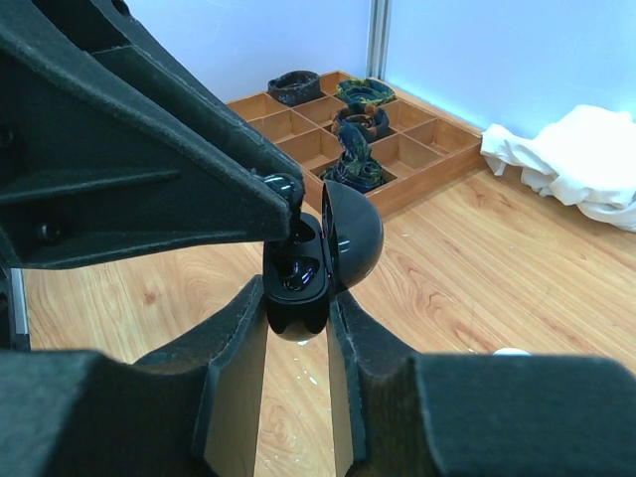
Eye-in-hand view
Tell me the distance from the viewpoint to the spot at (x=615, y=146). I need it in cm. A rough figure will do. Use a full sentence.
From the viewpoint of this photo, the spot at (x=615, y=146) is 43 centimeters away.

The spot at (x=84, y=92) is how far from the camera in cm? A rough figure will do. Use a full sentence.
Relative to the camera, the spot at (x=84, y=92) sits at a depth of 9 centimeters.

Not the pixel distance, the real one: how far is the spot at (x=341, y=156) from the spot at (x=84, y=92) in cm? A rough figure will do. Use a full sentence.
The spot at (x=84, y=92) lies at a distance from the spot at (x=341, y=156) of about 41 centimeters.

From the camera, how far is the spot at (x=256, y=238) in cm? A rough figure will do. Use a full sentence.
Along the camera's viewing axis, the spot at (x=256, y=238) is 12 centimeters out.

Compute the depth of the spot at (x=341, y=156) in camera coordinates. I need it in cm. A rough figure will do. Use a full sentence.
The spot at (x=341, y=156) sits 49 centimeters from the camera.

